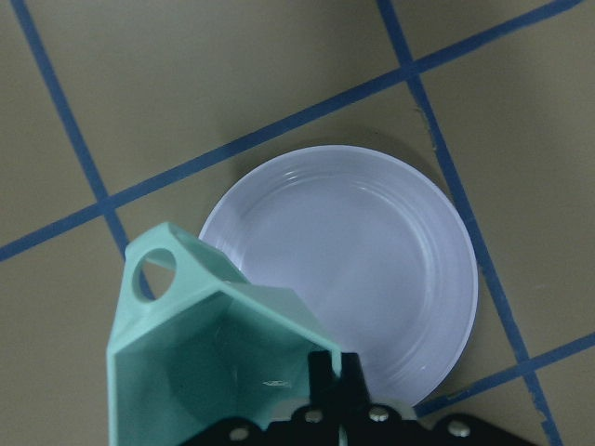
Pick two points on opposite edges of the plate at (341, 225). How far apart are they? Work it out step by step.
Real size ~ 18.7 cm
Opposite edges: (265, 163), (463, 345)
Size in pixels = sqrt((463 - 265)**2 + (345 - 163)**2) = 269 px
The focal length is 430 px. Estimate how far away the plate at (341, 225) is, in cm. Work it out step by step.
Distance from the camera = focal length * real size / size in pixels = 430 * 18.7 / 269 = 29.9 cm
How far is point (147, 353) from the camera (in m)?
0.16
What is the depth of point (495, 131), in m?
0.31
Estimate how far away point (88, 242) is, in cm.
32.4
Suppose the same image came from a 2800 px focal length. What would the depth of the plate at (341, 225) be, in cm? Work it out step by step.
Distance from the camera = focal length * real size / size in pixels = 2800 * 18.7 / 269 = 194.6 cm
